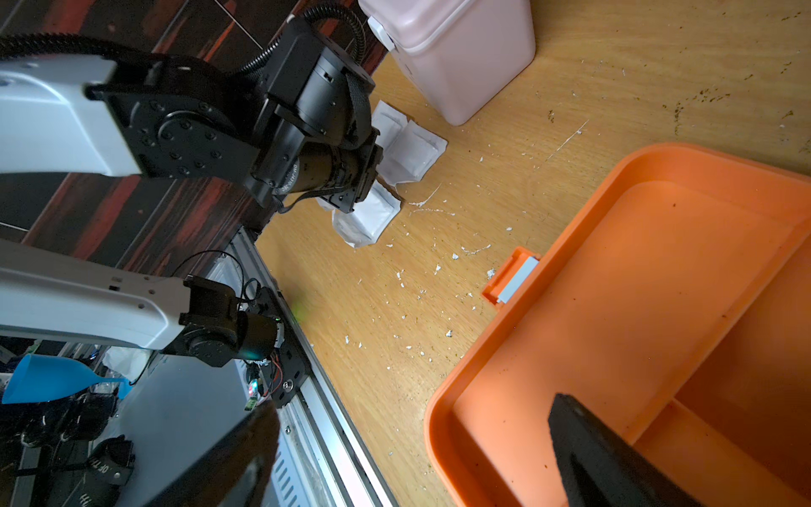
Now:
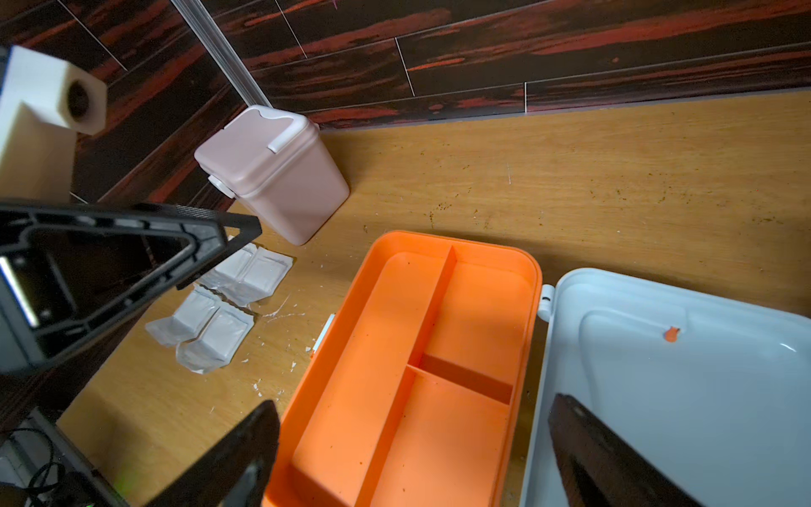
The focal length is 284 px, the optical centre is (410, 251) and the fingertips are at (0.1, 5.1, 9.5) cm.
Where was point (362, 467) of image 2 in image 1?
[548, 473]
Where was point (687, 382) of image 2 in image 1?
out of view
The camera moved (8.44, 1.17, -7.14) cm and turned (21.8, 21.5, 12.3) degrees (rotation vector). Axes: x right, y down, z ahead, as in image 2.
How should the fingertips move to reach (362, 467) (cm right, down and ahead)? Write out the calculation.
Same point in image 1: (548, 473)
Lens distortion: small
With the camera's turn undone = (548, 473) rotated by (-21.8, -21.5, -12.3) degrees = (530, 620)
Parallax in x = 530 - 362 = 168 px
Pixels from centre = 530 - 410 = 120 px
Depth = (focal length × move right - pixels from centre × move ahead) / parallax = (284 × 8.44 - 120 × (-7.14)) / 168 = (2396.96 - (-856.8)) / 168 = 3253.76 / 168 = 19.4 cm
Right of the camera ≈ -3.3 cm
Down from the camera ≈ 13.8 cm
Offset = (right, down, depth) - fingertips = (-3.3, 13.8, 19.4) - (0.1, 5.1, 9.5) = (-3.4, 8.7, 9.9) cm
If I closed now, would that point be between the fingertips? no
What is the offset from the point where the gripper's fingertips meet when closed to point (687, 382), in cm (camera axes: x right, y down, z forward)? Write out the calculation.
Same point in image 1: out of view, so can't triangulate
Depth ≈ 18.5 cm
Right of the camera ≈ 18.1 cm
Down from the camera ≈ 8.0 cm
Offset = (right, down, depth) - fingertips = (18.1, 8.0, 18.5) - (0.1, 5.1, 9.5) = (18.0, 2.9, 9.0) cm
If I closed now, would that point be between the fingertips? no
